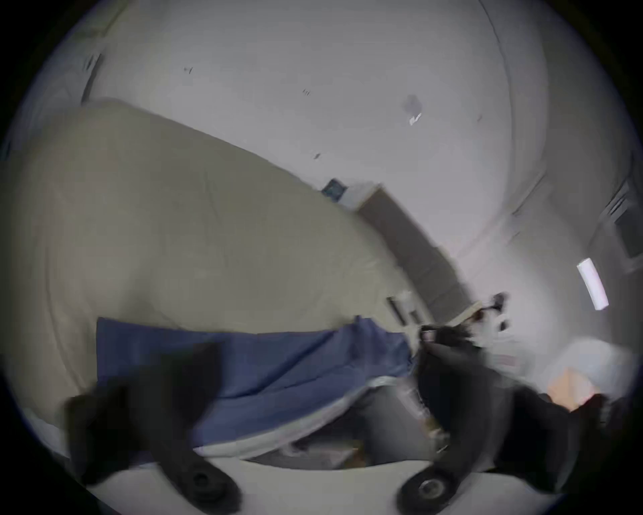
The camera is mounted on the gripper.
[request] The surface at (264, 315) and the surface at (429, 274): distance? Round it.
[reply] ~1.05 metres
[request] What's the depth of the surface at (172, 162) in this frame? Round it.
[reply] ~0.38 metres
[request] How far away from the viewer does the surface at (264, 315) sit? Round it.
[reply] ~0.33 metres
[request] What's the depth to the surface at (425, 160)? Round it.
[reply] ~1.51 metres
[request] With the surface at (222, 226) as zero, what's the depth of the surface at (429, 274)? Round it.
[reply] ~0.66 metres
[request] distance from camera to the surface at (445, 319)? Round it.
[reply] ~0.92 metres
